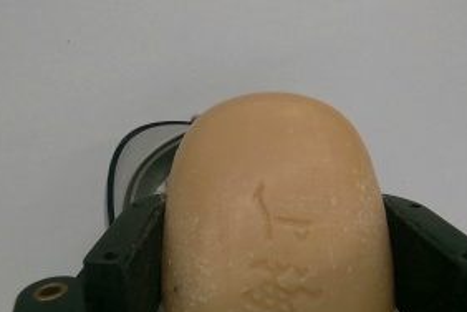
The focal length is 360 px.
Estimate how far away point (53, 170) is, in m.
0.186
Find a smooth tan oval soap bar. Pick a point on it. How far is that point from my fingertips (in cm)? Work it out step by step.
Where the fingertips would meet: pixel (264, 223), depth ≈ 11.4 cm
Smooth tan oval soap bar: pixel (279, 301), depth ≈ 7.2 cm
Ahead = object depth - fingertip depth = 7.2 - 11.4 = -4.2 cm
Right of the fingertips ≈ -0.1 cm
Down from the fingertips ≈ 1.3 cm
Straight-line distance = √(ahead² + right² + down²) = √((-4.2)² + (-0.1)² + 1.3²) = 4.4 cm
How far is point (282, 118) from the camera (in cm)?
8.8
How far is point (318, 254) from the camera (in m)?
0.074
